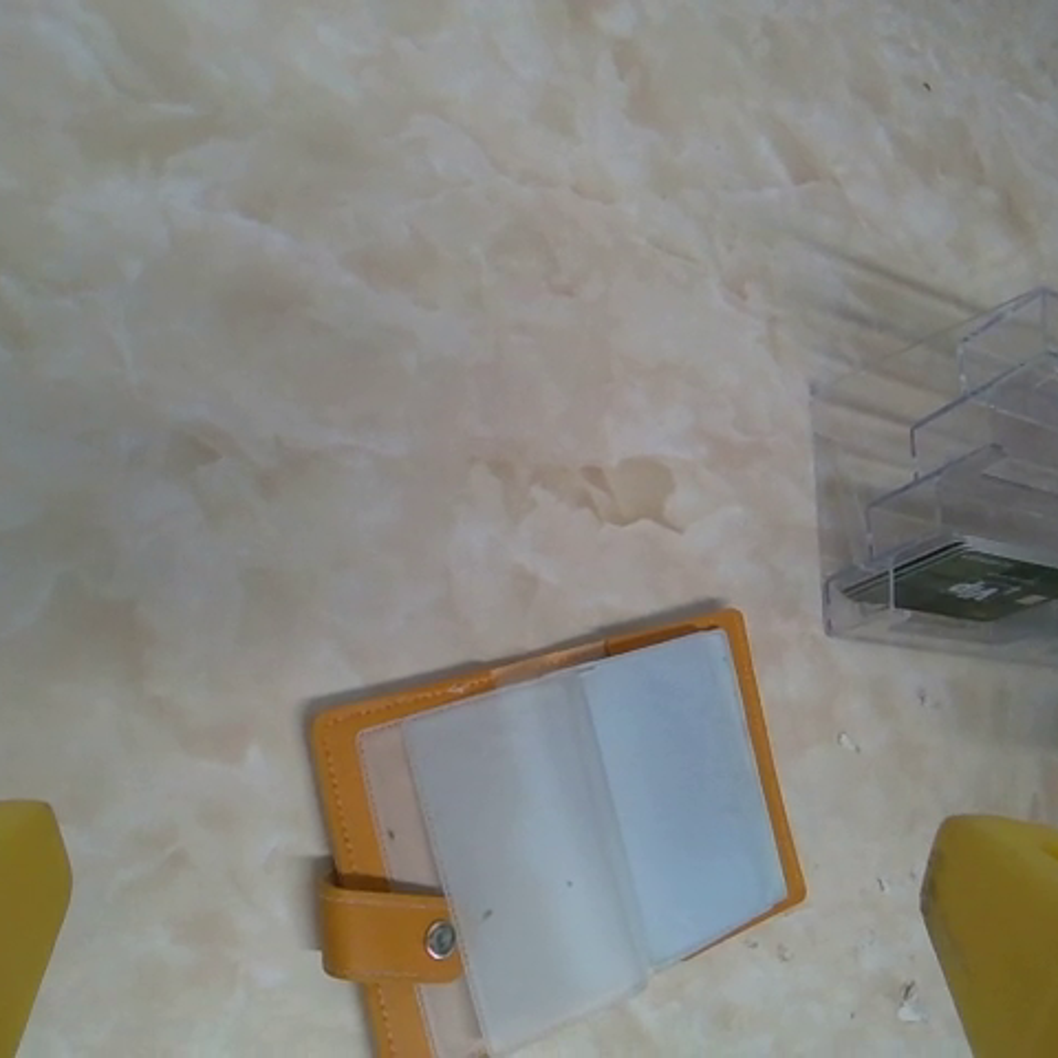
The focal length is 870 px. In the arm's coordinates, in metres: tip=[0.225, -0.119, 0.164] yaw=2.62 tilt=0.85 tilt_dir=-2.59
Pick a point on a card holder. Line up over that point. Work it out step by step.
Card holder: at (580, 799)
Going straight down, the gripper lands at: (213, 804)
Gap right in the image ≈ 0.106 m
Gap up in the image ≈ 0.001 m
Image right, in the arm's axes = (cos(yaw), sin(yaw)) = (cos(2.62), sin(2.62)) = (-0.867, 0.498)
Image up, in the arm's axes = (-sin(yaw), cos(yaw)) = (-0.498, -0.867)
Move = gap right × image right + gap up × image up = 0.106 × (-0.867, 0.498) + 0.001 × (-0.498, -0.867) = (-0.092, 0.052) m
Target = tip + move = (0.225, -0.119) + (-0.092, 0.052) = (0.133, -0.067) m
Distance to move = √((-0.092)² + 0.052²) = 0.106 m
Lined up to begin with (within 0.02 m)? 0.106 ≥ 0.02, so no
